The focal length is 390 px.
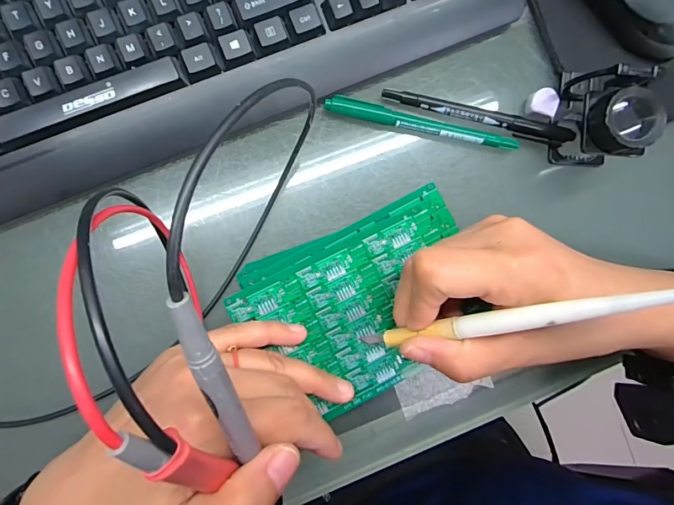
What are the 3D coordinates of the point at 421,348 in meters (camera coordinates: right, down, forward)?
(0.040, 0.046, 0.193)

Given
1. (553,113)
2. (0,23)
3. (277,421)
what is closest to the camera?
(277,421)

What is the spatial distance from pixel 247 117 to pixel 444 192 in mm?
149

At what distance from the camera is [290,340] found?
211 mm

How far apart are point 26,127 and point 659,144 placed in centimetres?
43.9

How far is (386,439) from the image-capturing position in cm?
28.0

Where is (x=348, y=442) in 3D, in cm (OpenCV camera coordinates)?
(0.7, 13.1, 27.4)

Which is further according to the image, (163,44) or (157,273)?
(157,273)

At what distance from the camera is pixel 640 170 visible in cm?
31.3

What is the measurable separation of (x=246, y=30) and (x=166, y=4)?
4.9 centimetres

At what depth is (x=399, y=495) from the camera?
1.105ft

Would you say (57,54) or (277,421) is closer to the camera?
(277,421)

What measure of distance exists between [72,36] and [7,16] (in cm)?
3.7

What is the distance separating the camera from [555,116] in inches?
11.51

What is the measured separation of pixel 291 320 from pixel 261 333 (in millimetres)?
21

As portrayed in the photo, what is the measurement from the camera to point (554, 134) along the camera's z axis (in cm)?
29.3

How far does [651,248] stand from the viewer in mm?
315

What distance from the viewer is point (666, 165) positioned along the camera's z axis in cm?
31.3

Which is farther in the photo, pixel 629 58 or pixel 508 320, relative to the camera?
pixel 629 58

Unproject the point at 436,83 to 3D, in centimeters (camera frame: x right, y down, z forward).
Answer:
(7.2, -12.4, 28.5)

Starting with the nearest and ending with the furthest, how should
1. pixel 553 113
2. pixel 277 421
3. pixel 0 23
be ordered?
pixel 277 421 → pixel 0 23 → pixel 553 113

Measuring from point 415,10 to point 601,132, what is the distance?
144 millimetres

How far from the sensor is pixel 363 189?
274mm
